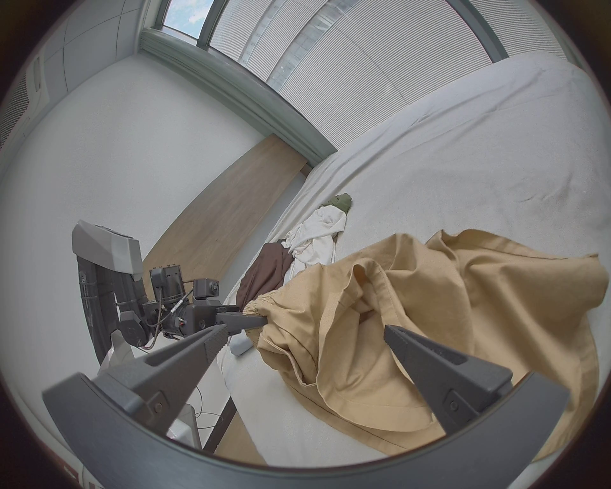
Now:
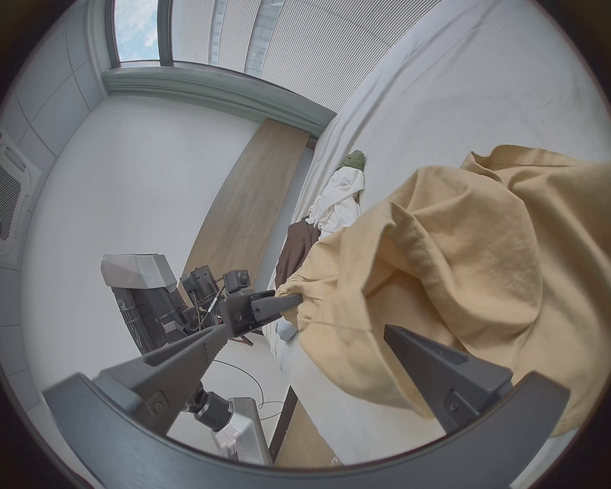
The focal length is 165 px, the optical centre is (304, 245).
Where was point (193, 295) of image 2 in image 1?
[158, 291]
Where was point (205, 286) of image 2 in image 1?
[172, 285]
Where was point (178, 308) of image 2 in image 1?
[139, 299]
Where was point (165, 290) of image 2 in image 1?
[131, 277]
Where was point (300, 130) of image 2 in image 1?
[300, 154]
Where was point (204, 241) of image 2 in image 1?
[175, 233]
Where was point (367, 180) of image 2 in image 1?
[348, 224]
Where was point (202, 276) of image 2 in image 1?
[172, 275]
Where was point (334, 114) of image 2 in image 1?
[335, 150]
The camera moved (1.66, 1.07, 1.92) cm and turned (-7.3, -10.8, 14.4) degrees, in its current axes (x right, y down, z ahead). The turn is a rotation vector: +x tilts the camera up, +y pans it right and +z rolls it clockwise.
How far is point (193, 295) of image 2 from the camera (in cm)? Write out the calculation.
Match in image 1: (158, 291)
Lens distortion: too large to triangulate
Depth ≈ 23.5 cm
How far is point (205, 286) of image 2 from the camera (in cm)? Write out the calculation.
Match in image 1: (172, 285)
Lens distortion: too large to triangulate
Depth ≈ 24.6 cm
